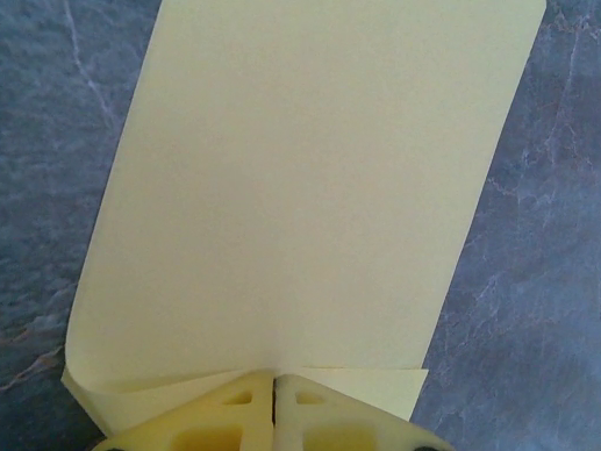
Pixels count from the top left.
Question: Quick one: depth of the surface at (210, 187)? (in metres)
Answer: roughly 0.073 m

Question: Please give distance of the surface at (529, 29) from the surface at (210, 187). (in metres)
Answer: roughly 0.116 m

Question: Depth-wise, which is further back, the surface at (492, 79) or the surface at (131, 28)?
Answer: the surface at (492, 79)

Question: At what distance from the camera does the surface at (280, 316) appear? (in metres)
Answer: roughly 0.089 m

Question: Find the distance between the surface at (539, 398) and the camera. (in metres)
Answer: roughly 0.224 m

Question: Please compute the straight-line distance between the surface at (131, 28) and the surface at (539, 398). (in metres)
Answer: roughly 0.240 m

